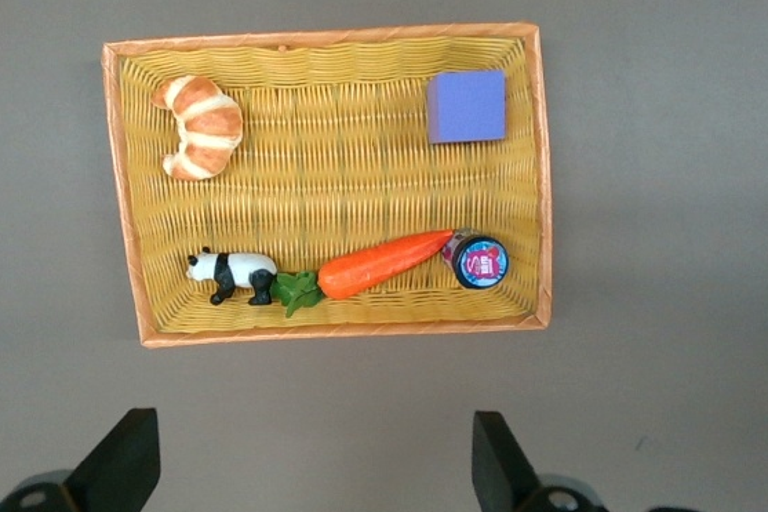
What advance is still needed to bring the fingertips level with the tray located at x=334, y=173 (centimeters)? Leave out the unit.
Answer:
39.3
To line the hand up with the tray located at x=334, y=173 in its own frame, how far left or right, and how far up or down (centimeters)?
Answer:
0.6 left / 9.7 up
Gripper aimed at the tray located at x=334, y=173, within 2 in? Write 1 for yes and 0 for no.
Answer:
0
